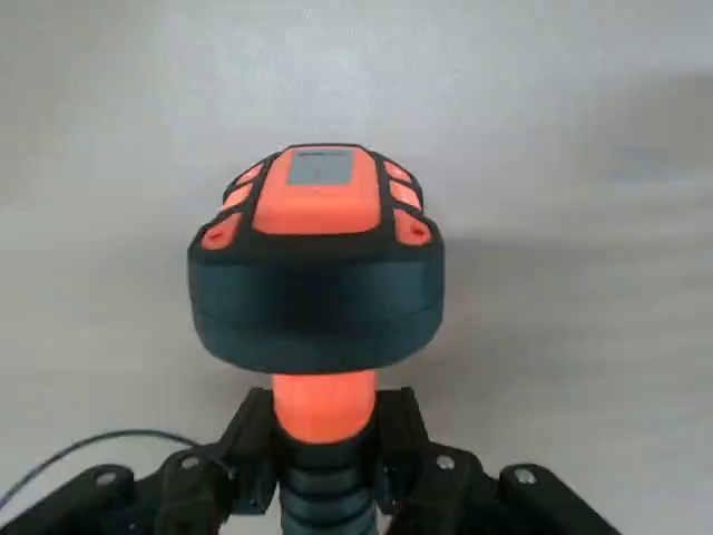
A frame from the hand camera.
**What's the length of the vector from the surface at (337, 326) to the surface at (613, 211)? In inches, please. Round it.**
7 in

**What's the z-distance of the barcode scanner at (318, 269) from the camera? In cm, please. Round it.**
8 cm

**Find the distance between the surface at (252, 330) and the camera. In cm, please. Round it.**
8 cm

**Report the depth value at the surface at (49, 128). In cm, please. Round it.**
19 cm

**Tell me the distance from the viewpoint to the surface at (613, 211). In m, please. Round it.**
0.20 m

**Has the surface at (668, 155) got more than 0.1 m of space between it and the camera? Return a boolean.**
true

